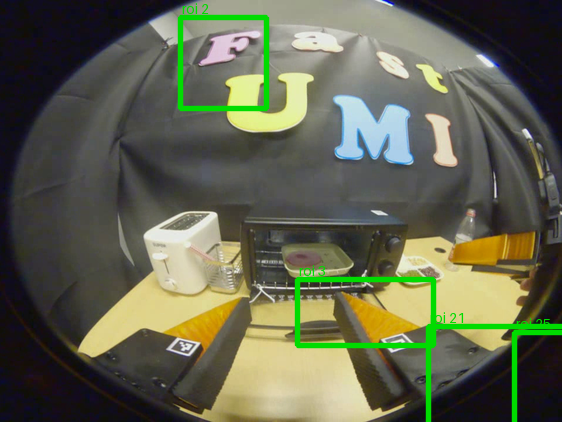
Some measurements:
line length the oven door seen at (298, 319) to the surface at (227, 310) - 28.5 centimeters.
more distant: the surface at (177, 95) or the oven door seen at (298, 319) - The surface at (177, 95).
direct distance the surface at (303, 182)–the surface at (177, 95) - 72.5 centimeters.
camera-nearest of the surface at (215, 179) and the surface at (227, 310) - The surface at (227, 310).
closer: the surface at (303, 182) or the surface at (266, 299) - The surface at (266, 299).
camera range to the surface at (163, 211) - 68.9 centimeters.
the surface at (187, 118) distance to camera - 59.9 centimeters.
